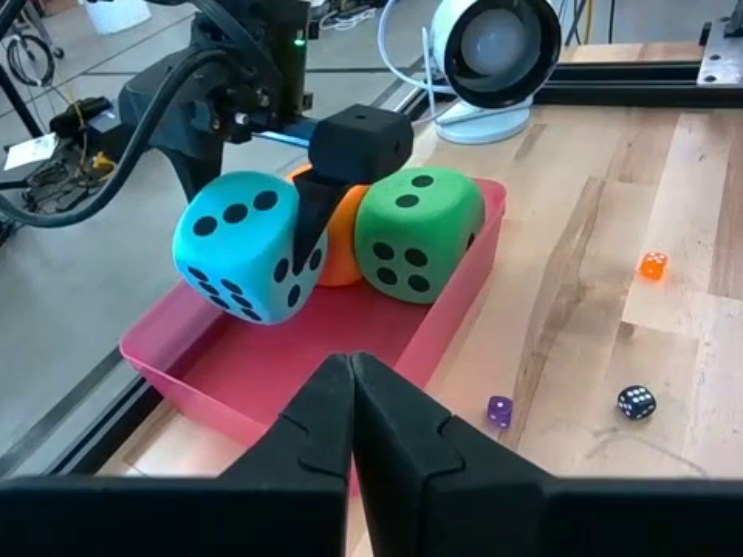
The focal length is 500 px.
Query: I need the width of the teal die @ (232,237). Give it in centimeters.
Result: 9.9 cm wide.
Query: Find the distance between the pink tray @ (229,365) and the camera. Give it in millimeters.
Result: Approximately 391 mm.
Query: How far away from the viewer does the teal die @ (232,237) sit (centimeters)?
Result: 30.0 cm from the camera.
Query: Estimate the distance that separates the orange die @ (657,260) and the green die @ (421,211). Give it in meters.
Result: approx 0.172 m
